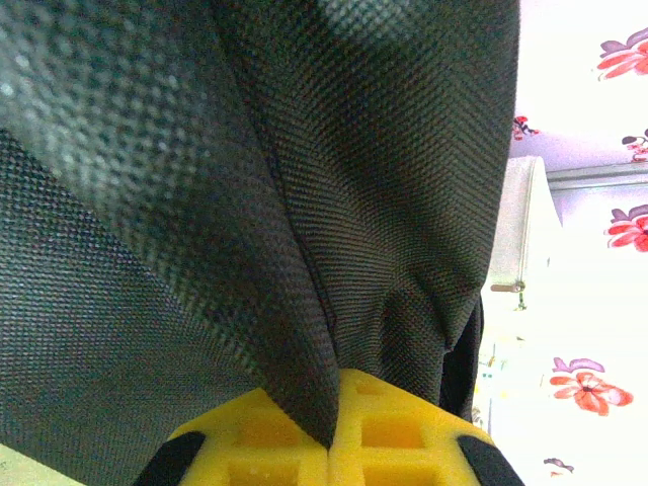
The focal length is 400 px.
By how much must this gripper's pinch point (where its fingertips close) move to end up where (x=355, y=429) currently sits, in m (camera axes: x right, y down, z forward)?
(0.004, 0.001, -0.029)

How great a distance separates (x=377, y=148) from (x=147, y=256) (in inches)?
1.76

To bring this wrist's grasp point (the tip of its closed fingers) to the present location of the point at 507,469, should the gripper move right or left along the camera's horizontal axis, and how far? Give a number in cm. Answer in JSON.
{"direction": "right", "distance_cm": 2.5}

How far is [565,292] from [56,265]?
776 millimetres

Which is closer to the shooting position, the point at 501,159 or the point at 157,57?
the point at 157,57

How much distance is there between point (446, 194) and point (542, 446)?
0.736 m

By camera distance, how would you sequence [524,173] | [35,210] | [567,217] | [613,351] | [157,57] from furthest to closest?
[567,217] > [613,351] > [524,173] > [35,210] > [157,57]

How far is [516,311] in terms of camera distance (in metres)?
0.497

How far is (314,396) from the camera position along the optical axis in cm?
6.2

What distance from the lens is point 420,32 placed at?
0.061 meters

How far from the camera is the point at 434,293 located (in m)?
0.099

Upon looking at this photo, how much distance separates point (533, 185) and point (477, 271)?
1.635ft

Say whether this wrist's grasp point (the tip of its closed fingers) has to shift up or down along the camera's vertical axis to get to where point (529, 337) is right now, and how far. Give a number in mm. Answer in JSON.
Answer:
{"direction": "down", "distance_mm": 109}

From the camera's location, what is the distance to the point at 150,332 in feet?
0.315

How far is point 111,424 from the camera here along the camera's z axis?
106mm

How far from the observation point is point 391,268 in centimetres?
9.4

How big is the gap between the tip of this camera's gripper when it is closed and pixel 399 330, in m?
0.021

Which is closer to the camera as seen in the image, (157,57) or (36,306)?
(157,57)

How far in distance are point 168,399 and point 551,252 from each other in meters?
0.636

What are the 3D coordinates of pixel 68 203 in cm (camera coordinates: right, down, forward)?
(-5.2, -0.8, 8.1)

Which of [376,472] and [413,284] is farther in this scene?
[413,284]

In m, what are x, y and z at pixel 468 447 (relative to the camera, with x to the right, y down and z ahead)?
(0.022, 0.031, 0.060)

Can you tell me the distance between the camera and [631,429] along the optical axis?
0.586 meters

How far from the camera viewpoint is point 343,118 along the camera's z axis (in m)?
0.070

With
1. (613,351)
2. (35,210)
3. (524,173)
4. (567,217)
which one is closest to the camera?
(35,210)

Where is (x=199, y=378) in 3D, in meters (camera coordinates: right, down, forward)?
(-0.033, 0.036, 0.106)
